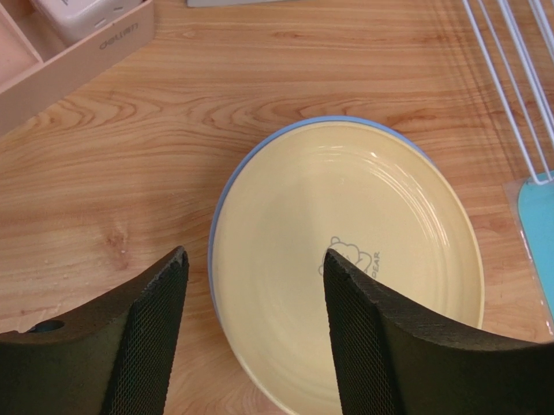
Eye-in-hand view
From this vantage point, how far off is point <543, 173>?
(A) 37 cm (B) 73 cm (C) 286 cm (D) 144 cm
A

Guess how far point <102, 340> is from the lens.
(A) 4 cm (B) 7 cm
B

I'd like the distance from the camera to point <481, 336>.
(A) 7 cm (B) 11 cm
A

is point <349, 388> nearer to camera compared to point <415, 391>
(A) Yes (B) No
B

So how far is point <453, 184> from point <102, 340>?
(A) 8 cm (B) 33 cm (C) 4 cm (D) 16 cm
B

